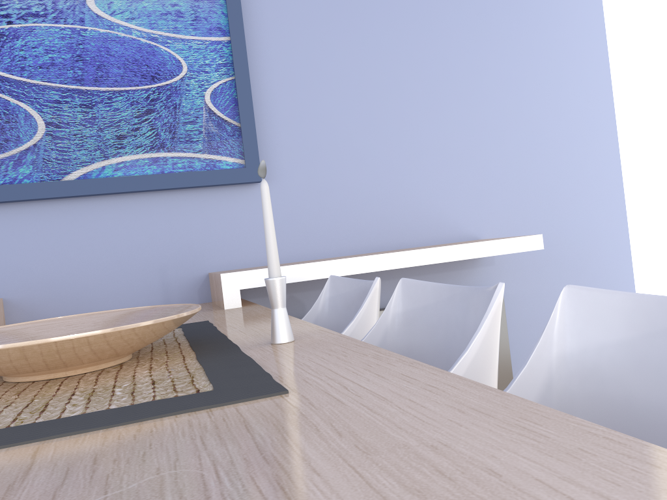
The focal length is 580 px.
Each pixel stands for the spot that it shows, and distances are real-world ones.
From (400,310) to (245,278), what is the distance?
2.47 ft

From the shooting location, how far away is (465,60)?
2.79 metres

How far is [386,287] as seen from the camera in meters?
2.63

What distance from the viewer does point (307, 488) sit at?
41cm

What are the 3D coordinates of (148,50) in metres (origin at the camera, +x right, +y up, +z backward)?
(-0.73, 0.79, -2.29)

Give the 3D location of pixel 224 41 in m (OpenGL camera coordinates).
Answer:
(-0.45, 0.86, -2.38)

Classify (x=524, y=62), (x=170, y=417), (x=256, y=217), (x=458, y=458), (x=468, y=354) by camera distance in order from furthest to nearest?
(x=524, y=62) → (x=256, y=217) → (x=468, y=354) → (x=170, y=417) → (x=458, y=458)

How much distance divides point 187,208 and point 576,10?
2.23m

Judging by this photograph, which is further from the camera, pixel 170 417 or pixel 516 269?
pixel 516 269

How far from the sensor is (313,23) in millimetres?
2565

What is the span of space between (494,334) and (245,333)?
553 millimetres

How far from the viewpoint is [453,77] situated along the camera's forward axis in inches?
109

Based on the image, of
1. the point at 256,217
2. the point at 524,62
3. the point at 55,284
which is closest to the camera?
the point at 55,284

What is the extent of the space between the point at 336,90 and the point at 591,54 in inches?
56.1

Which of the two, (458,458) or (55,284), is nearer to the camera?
(458,458)

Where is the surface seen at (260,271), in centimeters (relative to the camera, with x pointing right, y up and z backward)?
(-25, -8, -200)

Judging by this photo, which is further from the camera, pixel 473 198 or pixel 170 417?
pixel 473 198

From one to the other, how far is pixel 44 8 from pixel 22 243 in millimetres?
893

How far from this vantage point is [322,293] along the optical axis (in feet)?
6.43

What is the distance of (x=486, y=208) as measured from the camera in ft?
9.17

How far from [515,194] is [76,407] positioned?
8.15 feet

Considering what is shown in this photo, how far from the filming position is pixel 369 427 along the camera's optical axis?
528 millimetres

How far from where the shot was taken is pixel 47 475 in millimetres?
500
